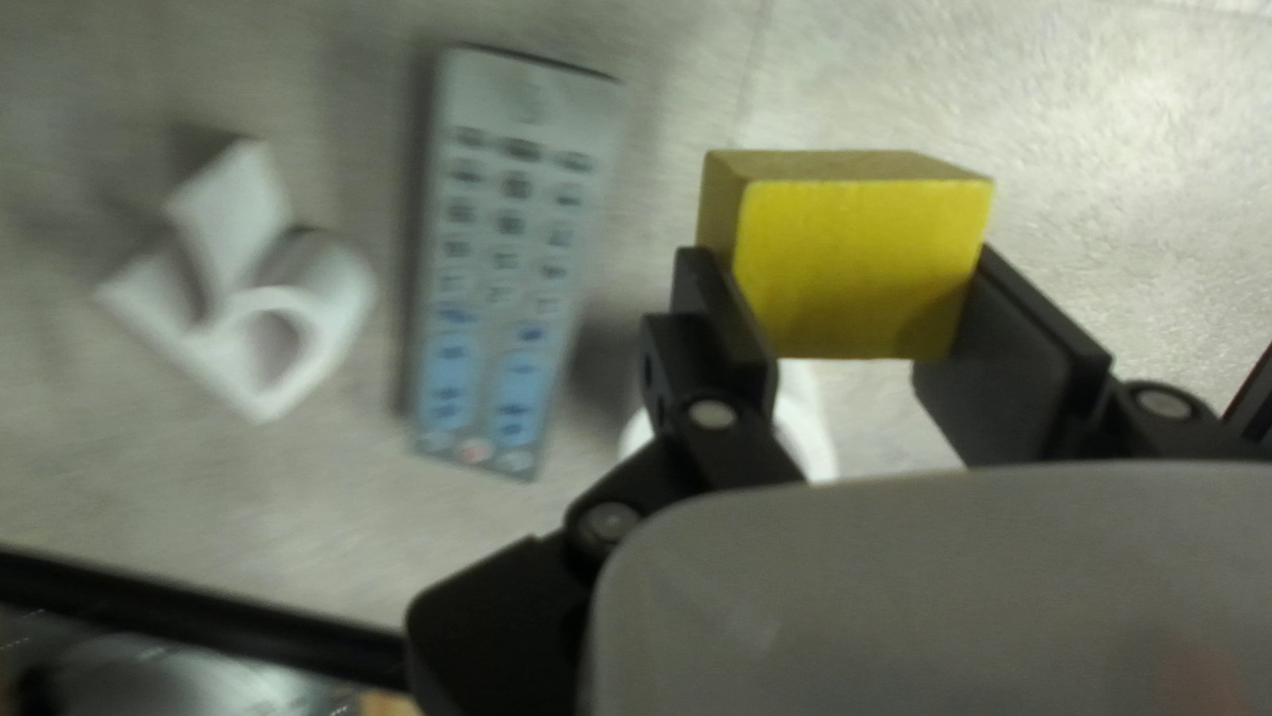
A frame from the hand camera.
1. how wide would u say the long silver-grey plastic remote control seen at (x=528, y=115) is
The long silver-grey plastic remote control seen at (x=528, y=115): about 4.9 cm.
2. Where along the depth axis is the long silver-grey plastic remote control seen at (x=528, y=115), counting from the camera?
Close to 22.5 cm.
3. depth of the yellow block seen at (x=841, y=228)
Roughly 13.7 cm.
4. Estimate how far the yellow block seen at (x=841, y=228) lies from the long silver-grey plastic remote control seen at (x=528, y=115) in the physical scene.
About 10.8 cm.
